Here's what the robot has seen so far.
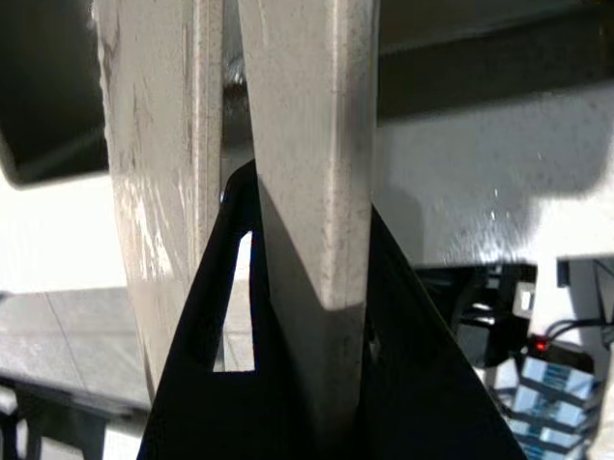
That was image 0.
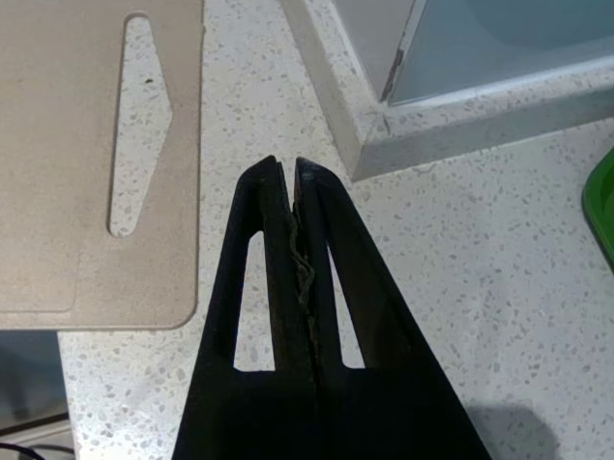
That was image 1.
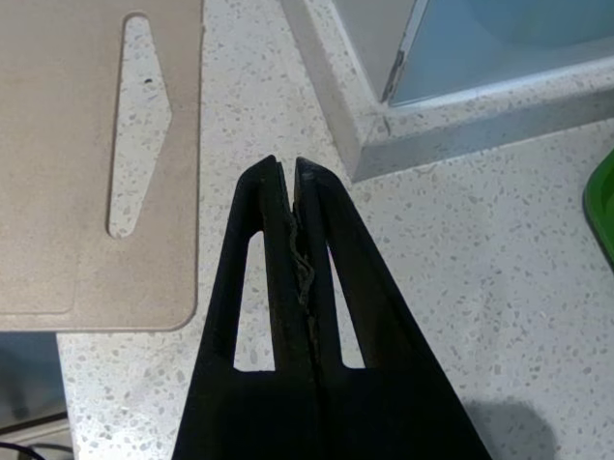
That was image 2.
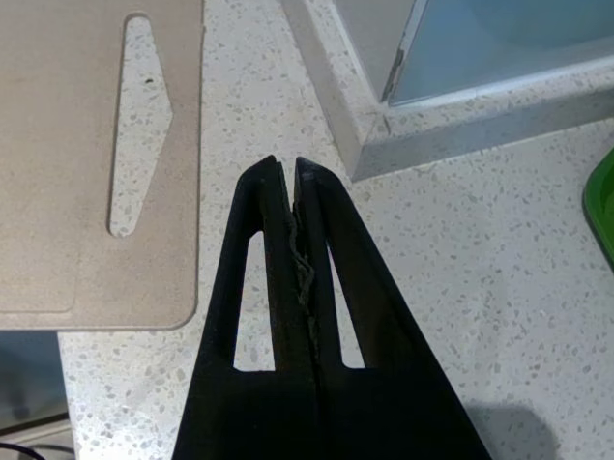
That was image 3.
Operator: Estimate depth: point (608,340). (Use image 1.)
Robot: 335 millimetres
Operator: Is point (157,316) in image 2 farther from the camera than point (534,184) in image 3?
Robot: no
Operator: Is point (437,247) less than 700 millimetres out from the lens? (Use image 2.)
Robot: yes
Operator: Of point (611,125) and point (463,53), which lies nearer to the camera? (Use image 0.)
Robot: point (611,125)
